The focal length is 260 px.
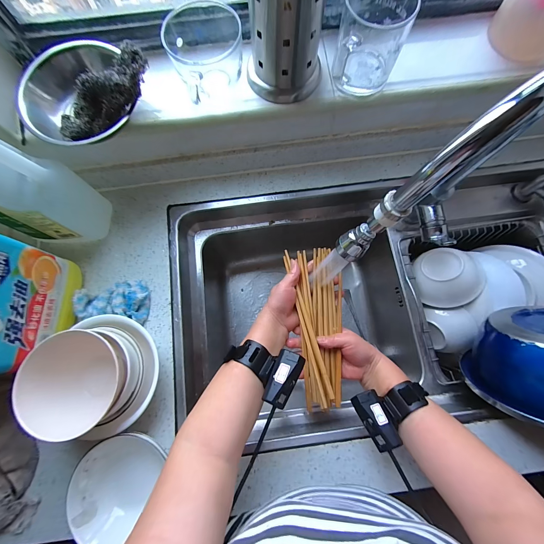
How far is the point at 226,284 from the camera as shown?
70.2cm

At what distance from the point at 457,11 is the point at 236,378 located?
0.674 meters

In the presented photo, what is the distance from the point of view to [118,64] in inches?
13.97

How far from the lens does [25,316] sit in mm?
366

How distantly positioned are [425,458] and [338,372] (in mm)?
139

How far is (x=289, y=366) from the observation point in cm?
34.5

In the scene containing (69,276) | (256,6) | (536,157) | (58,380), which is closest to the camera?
(256,6)

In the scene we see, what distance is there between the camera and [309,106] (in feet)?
1.419

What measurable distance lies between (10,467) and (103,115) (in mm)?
519

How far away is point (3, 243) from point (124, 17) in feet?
1.242

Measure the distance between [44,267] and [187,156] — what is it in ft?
0.942

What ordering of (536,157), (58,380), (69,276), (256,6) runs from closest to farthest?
(256,6), (58,380), (69,276), (536,157)

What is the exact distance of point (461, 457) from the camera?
0.296m

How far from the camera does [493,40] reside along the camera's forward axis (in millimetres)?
439

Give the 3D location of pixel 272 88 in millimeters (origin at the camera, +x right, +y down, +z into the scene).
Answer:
(0, -294, 425)

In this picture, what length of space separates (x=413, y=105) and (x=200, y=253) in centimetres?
46.9

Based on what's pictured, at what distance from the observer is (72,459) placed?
0.397m

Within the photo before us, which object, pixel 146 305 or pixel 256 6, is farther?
pixel 146 305

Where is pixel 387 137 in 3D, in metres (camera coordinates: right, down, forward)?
(0.216, -0.250, 0.495)

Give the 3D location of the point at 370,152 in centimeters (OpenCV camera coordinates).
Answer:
(19.2, -23.3, 51.6)

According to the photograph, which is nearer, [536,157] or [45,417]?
[45,417]

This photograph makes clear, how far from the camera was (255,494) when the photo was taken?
1.288 ft

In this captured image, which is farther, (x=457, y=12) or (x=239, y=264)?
(x=239, y=264)
